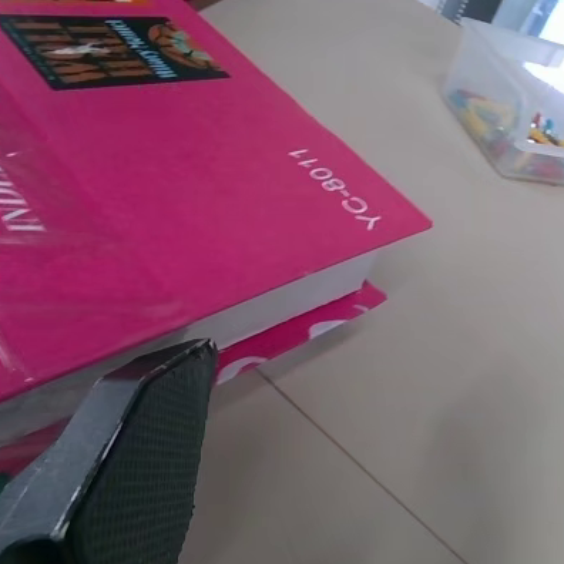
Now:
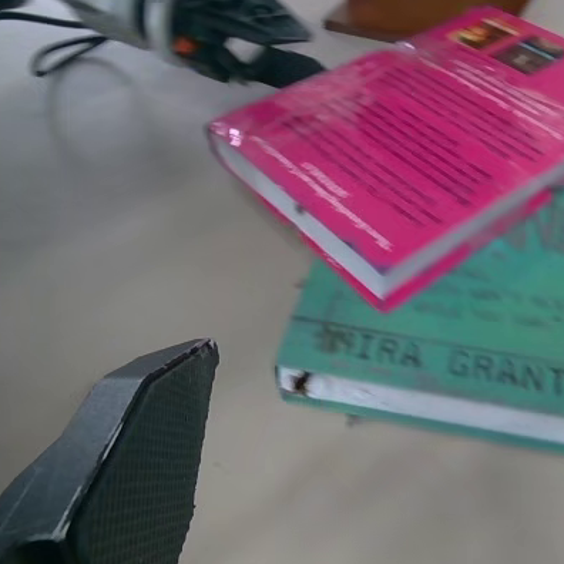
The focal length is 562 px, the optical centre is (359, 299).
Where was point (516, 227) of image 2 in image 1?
out of view
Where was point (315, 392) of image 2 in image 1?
out of view
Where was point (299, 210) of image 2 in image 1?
out of view
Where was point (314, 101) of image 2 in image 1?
out of view
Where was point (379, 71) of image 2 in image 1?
out of view
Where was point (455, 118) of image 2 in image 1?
out of view
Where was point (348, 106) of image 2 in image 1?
out of view
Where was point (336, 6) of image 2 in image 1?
out of view
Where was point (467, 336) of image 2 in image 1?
out of view
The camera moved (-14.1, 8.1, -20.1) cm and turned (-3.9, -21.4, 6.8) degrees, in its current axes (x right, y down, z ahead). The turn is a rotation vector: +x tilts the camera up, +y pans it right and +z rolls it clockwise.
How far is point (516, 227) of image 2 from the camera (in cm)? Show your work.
In image 1: out of view, so can't triangulate
Depth by eye ≈ 29.9 cm
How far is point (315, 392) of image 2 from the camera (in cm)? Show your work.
In image 1: out of view, so can't triangulate
Depth by eye ≈ 26.4 cm
